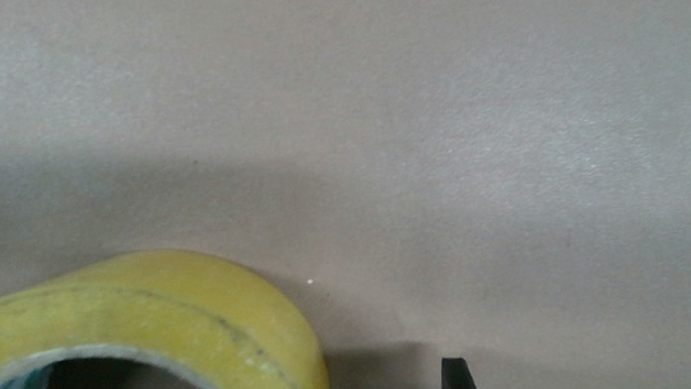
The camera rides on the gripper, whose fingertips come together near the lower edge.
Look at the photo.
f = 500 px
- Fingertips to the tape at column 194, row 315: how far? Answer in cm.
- approximately 6.8 centimetres
